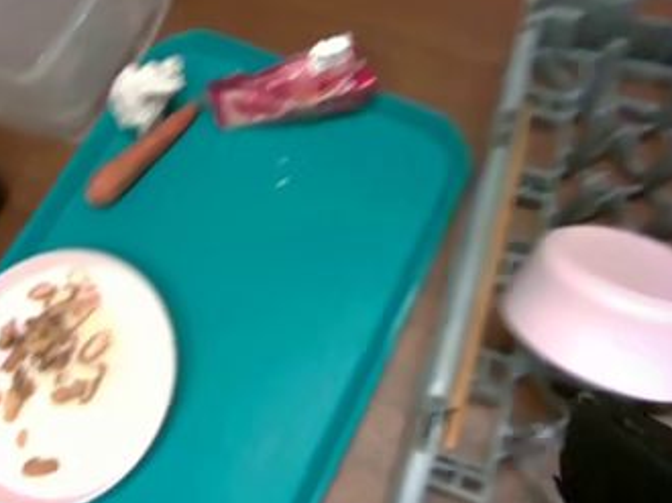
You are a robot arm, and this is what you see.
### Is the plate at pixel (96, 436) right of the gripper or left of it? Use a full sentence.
The plate at pixel (96, 436) lies to the gripper's left.

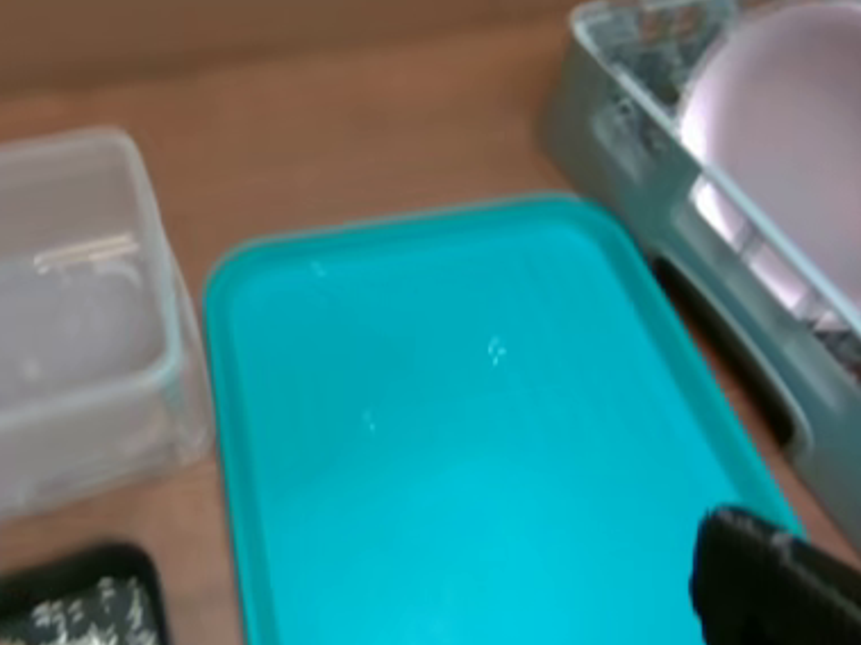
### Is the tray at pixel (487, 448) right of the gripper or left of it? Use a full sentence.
The tray at pixel (487, 448) lies to the gripper's right.

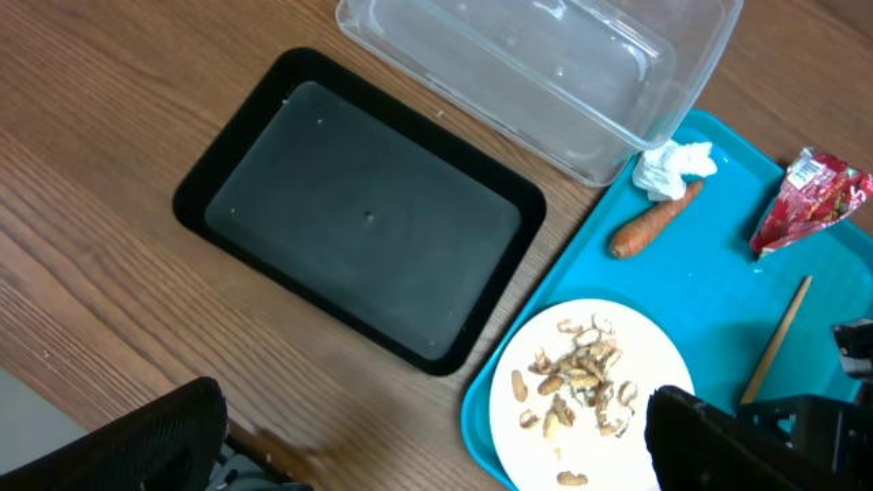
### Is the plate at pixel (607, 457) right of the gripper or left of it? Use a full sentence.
The plate at pixel (607, 457) lies to the gripper's right.

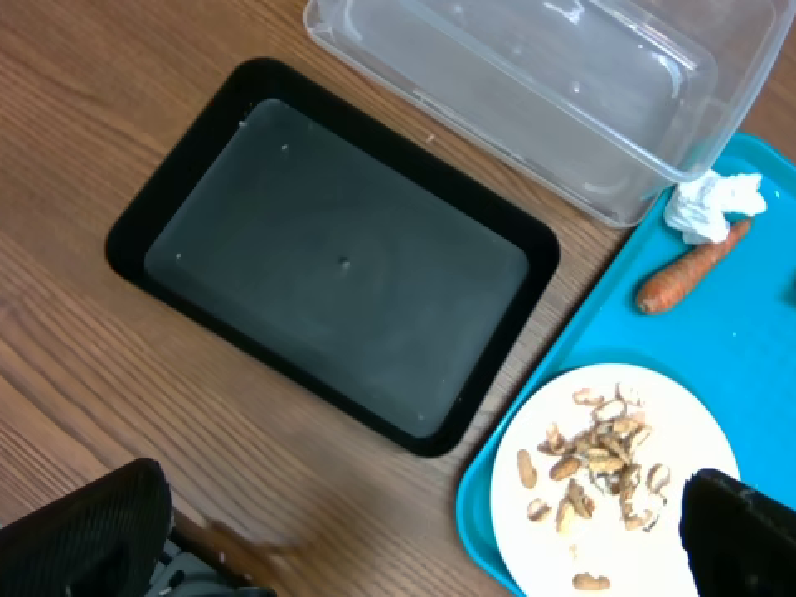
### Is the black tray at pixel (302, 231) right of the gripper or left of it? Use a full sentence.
The black tray at pixel (302, 231) lies to the gripper's left.

